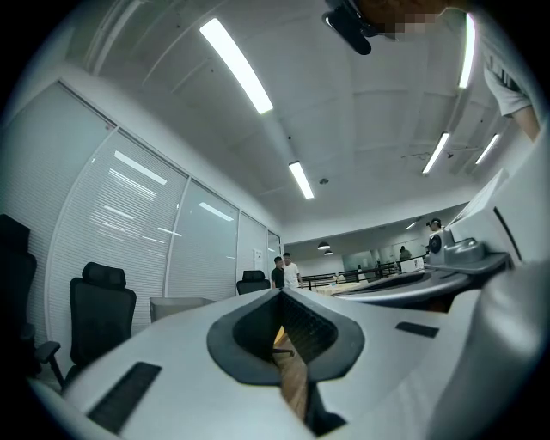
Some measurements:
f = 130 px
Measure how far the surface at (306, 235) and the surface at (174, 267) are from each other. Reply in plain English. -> The 3D distance between the surface at (306, 235) and the surface at (174, 267) comes to 134.6 inches.
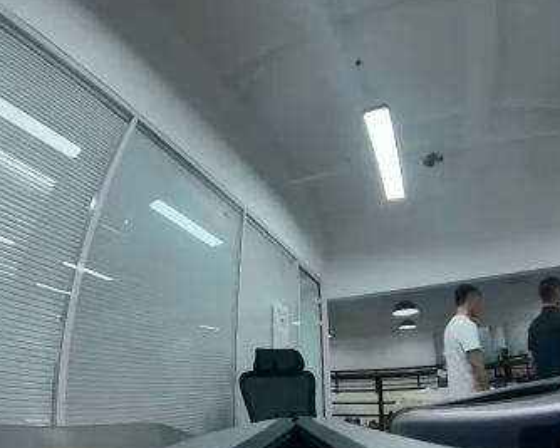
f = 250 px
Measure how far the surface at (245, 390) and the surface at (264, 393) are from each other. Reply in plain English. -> The 3D distance between the surface at (245, 390) and the surface at (264, 393) comes to 4.5 inches.
